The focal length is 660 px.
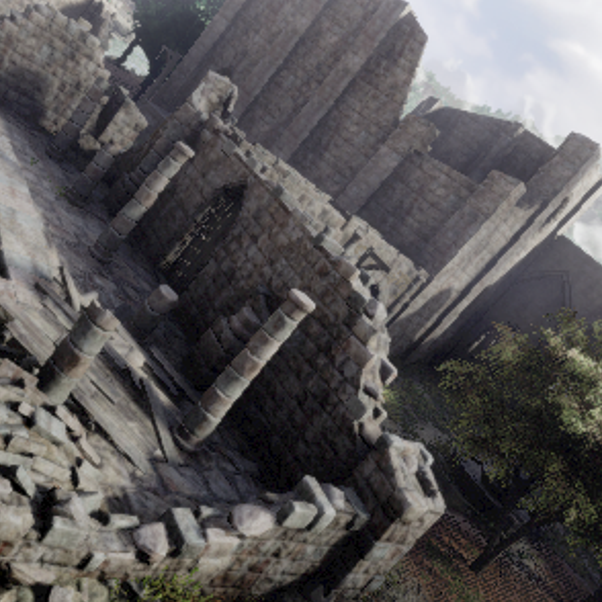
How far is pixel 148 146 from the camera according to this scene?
23344 mm

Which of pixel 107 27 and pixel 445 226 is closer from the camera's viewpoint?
pixel 445 226

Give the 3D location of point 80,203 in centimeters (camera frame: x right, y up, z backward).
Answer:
(-705, 316, -2033)

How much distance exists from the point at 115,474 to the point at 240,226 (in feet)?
29.6

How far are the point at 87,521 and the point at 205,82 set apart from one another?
16444 millimetres

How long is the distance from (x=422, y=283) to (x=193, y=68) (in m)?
19.1

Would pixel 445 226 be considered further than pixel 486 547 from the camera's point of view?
Yes

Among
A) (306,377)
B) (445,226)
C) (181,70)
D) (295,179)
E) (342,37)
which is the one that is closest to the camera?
(306,377)

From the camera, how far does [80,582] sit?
371 inches

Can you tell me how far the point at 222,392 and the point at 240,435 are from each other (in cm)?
307

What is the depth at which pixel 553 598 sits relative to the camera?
2217cm

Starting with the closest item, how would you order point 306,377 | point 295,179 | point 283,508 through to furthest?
point 283,508 → point 306,377 → point 295,179

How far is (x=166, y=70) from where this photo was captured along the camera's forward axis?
120 ft

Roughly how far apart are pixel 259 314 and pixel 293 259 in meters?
1.72

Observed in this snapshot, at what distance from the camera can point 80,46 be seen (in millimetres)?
23615

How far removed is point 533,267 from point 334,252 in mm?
22705

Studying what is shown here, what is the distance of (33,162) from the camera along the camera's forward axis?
68.4 ft

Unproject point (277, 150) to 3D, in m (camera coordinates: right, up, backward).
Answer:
(-1.28, 7.87, -33.39)

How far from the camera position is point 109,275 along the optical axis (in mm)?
17622

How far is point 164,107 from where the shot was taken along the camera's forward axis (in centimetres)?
3766

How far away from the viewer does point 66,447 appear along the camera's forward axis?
10343 mm

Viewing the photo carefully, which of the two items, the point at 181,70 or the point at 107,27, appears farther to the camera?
the point at 181,70

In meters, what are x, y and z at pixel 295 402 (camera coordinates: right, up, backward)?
(-0.16, -2.26, -15.22)
